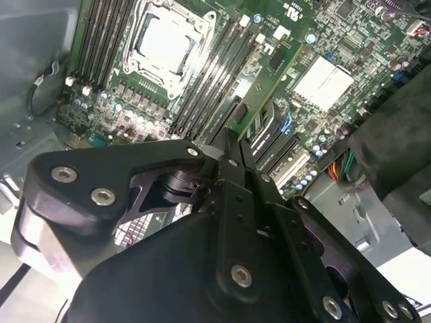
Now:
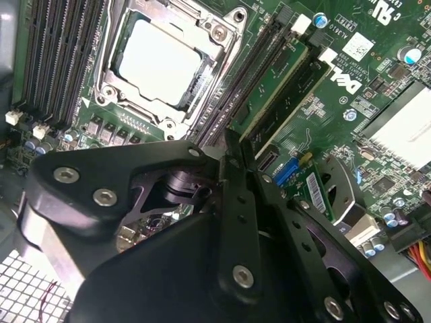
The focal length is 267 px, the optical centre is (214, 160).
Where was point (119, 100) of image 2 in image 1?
[139, 69]
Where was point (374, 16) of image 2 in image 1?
[288, 16]
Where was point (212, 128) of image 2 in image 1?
[198, 87]
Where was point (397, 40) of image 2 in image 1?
[303, 29]
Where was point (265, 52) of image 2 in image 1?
[228, 38]
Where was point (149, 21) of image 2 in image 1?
[158, 19]
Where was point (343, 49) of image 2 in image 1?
[273, 35]
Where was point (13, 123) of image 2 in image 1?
[70, 85]
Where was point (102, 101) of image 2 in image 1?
[127, 70]
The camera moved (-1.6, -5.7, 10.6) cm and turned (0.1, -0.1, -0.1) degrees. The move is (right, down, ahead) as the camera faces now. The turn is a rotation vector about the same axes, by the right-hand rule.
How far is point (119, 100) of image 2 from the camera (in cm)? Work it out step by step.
Match in image 1: (139, 69)
Lens distortion: small
Without the rotation = (139, 69) rotated by (-0.1, 0.1, 0.1) degrees = (140, 69)
Parallax in y = 69 - 100 = -31 px
Pixels from centre = 69 - 160 = -91 px
Depth = (focal length * move down - pixels from centre * move ahead) / parallax = (267 * (-5.7) - (-91) * 10.6) / (-31) = (-1521.9 - (-964.6)) / (-31) = -557.3 / (-31) = 18.0 cm
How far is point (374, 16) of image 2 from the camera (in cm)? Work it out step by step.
Match in image 1: (288, 16)
Lens distortion: small
Without the rotation = (288, 16) rotated by (-0.1, 0.1, 0.1) degrees = (289, 17)
Parallax in x = 289 - 374 = -85 px
Pixels from centre = 289 - 214 = 75 px
Depth = (focal length * move right - pixels from centre * move ahead) / parallax = (267 * (-1.6) - 75 * 10.6) / (-85) = (-427.2 - 795) / (-85) = -1222.2 / (-85) = 14.4 cm
